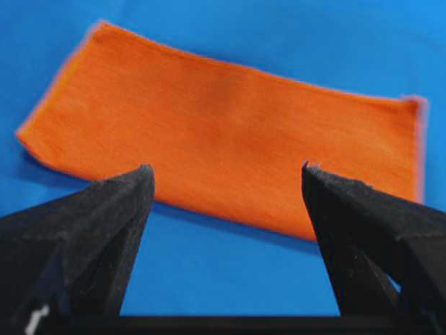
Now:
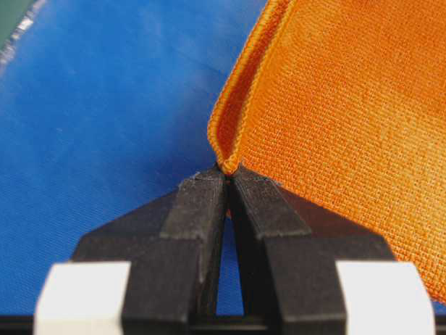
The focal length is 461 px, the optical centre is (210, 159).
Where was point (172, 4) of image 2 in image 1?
out of view
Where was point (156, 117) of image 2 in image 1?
out of view
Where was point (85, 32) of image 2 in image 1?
out of view
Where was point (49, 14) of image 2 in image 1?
out of view
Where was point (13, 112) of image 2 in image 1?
out of view
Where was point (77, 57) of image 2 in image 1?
out of view
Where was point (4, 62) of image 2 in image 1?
out of view
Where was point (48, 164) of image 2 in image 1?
out of view
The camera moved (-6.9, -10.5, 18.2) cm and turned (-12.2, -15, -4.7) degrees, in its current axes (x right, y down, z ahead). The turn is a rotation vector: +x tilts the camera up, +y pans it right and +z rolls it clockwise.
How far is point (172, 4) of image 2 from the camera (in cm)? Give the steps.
Same point in image 1: out of view, so can't triangulate
Depth by eye ≈ 20.7 cm
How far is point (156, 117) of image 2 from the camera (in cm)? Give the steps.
Same point in image 1: out of view, so can't triangulate
Depth by eye ≈ 19.0 cm
